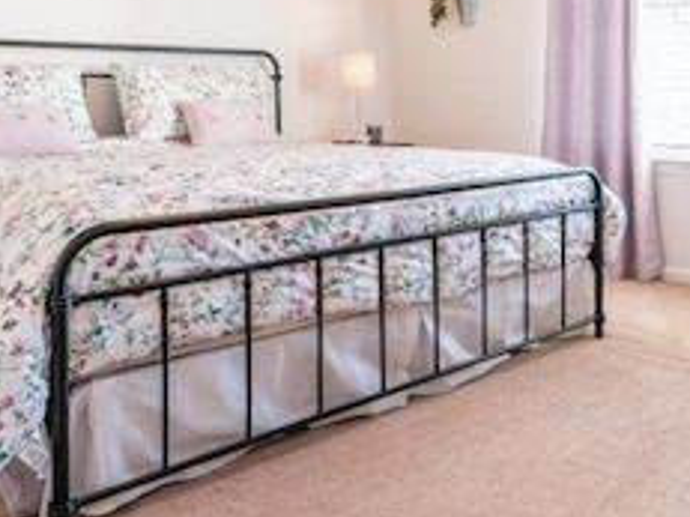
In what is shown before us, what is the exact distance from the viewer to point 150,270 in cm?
193

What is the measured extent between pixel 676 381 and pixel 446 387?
30.0 inches

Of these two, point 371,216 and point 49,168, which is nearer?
point 371,216

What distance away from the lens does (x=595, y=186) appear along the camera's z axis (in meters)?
3.04

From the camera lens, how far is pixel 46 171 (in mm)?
2664

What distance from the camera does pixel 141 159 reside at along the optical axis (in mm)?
3070

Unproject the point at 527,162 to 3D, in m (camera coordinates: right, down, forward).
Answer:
(0.69, -0.37, 2.98)

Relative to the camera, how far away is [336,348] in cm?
240

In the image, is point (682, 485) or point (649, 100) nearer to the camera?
point (682, 485)

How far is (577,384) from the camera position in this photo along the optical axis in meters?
2.70

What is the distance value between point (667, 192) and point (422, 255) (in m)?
2.04

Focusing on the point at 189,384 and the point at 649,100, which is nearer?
the point at 189,384

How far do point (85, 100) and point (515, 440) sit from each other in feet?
8.88

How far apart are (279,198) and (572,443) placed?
1034mm

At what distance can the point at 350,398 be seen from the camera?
95.6 inches

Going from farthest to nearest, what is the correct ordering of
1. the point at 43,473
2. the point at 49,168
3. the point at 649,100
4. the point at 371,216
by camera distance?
the point at 649,100 → the point at 49,168 → the point at 371,216 → the point at 43,473

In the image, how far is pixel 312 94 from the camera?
5.01m

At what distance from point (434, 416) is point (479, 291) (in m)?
0.48

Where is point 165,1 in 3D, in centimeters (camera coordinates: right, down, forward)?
(-97, -142, 431)

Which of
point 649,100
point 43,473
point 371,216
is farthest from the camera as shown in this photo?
point 649,100

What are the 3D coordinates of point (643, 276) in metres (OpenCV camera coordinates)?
(1.50, 0.07, 4.03)

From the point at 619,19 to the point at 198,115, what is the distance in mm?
2135

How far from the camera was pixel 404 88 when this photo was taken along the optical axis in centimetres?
531
